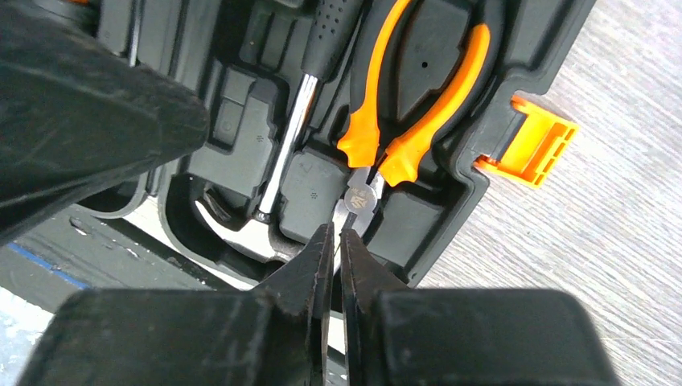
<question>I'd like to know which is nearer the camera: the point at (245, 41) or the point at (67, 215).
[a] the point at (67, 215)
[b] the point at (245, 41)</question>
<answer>[b]</answer>
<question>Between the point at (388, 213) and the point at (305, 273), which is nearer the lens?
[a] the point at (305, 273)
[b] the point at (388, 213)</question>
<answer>[a]</answer>
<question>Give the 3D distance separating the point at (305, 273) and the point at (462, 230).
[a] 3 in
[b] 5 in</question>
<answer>[b]</answer>
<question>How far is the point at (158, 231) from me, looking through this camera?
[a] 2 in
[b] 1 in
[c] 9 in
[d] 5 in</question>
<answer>[c]</answer>
